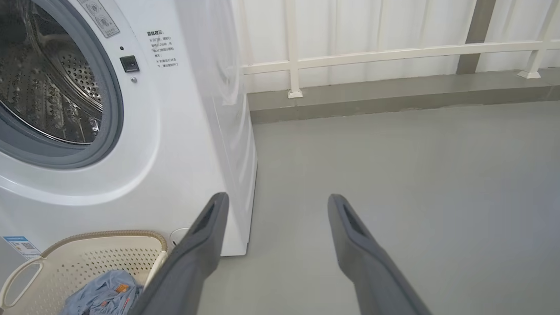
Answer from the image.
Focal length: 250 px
Q1. Could you tell me how far apart the surface at column 133, row 209 and the surface at column 14, row 94 really are?
A1. about 322 mm

Q2. Give the 3D distance separating the surface at column 319, row 59 and the surface at column 503, row 202.
A2. about 791 mm

Q3. How far apart are the surface at column 239, row 23 and the surface at column 86, row 182 in real space, point to point?
A3. about 839 mm

Q4. Assess if the surface at column 133, row 209 is at a larger distance from the camera than the surface at column 319, row 59.
A4. no

